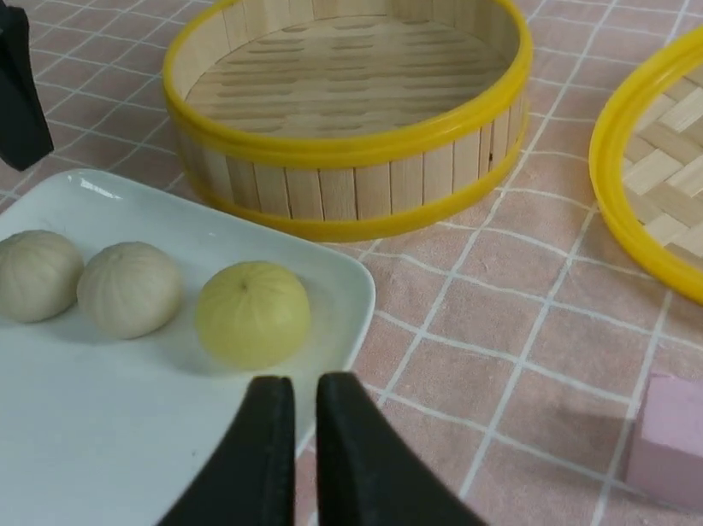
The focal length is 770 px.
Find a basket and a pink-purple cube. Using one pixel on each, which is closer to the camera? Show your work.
Basket: at (345, 74), depth ~ 52.9 cm
Pink-purple cube: at (688, 452), depth ~ 28.1 cm
Compare the depths: 28.1 < 52.9
Closer to the camera: pink-purple cube
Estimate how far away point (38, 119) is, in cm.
36.4
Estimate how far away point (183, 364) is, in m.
0.375
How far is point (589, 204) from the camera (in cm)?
43.7
